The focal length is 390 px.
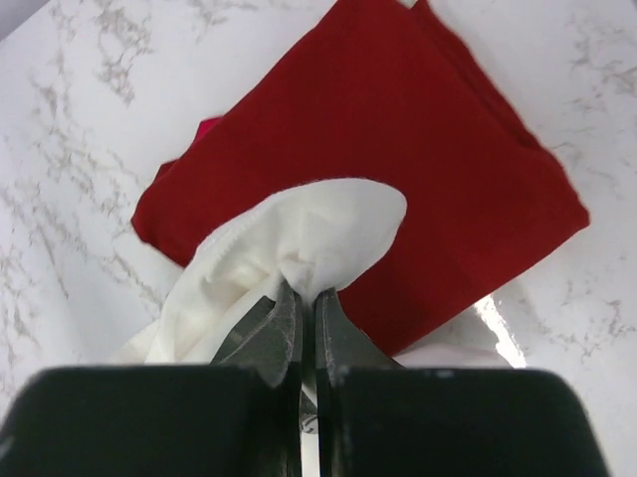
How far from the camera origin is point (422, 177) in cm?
25.4

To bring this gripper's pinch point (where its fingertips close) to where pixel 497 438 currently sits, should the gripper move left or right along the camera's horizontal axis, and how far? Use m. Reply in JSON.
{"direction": "right", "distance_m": 0.016}

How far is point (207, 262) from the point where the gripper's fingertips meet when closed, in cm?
4.9

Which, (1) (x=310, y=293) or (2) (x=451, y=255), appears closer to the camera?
(1) (x=310, y=293)

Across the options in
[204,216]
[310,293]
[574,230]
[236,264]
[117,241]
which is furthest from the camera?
[117,241]

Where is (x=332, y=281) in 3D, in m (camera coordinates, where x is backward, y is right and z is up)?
(-0.134, 0.006, -0.015)

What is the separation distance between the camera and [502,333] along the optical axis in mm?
274

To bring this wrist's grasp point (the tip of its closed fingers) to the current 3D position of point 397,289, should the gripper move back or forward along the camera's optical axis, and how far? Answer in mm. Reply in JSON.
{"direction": "forward", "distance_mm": 110}

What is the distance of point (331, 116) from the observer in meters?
0.28

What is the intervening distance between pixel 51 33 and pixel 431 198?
399 mm

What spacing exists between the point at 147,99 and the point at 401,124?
23.3 centimetres

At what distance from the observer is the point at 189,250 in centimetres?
31.4

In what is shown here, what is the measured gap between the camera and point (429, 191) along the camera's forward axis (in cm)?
25.1

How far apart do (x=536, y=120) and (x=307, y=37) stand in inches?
6.62

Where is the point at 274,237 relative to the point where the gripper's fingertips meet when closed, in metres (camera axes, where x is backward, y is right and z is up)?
(-0.003, -0.015, 0.022)

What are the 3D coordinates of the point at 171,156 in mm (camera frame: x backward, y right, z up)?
(-344, -129, 74)

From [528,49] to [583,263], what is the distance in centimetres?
15.1

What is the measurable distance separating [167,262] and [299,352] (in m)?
0.29

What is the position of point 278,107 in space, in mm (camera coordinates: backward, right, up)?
(-279, -28, 95)

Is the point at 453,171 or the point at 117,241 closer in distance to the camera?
the point at 453,171

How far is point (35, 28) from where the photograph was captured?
383 mm

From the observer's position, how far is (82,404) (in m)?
0.03

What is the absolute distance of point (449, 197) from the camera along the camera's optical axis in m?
0.25

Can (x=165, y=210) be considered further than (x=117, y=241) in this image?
No

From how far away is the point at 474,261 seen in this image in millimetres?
243

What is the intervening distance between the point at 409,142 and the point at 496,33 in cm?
10.2

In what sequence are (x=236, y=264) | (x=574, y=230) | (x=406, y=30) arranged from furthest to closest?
1. (x=406, y=30)
2. (x=574, y=230)
3. (x=236, y=264)
